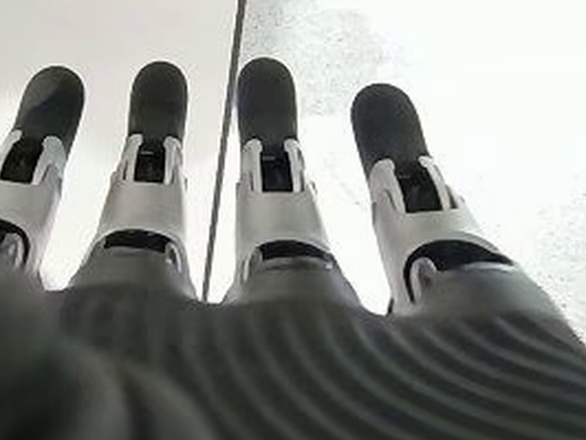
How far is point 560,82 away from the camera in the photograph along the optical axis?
52.1cm

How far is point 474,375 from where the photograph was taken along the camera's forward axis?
70mm

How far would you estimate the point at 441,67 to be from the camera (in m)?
0.536

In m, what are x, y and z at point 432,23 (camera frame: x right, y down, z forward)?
(0.109, -0.155, 0.523)

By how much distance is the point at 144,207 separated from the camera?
0.100 metres

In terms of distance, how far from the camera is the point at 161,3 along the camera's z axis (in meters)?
0.334

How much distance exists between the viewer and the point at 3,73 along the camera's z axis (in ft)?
0.729

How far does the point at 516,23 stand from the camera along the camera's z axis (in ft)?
1.675

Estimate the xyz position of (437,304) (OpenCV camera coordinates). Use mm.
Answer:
(17, 10, 87)

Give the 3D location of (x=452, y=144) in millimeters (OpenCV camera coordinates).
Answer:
(126, -64, 560)

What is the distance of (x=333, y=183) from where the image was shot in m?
0.594

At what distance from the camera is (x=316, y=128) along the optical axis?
0.576 metres
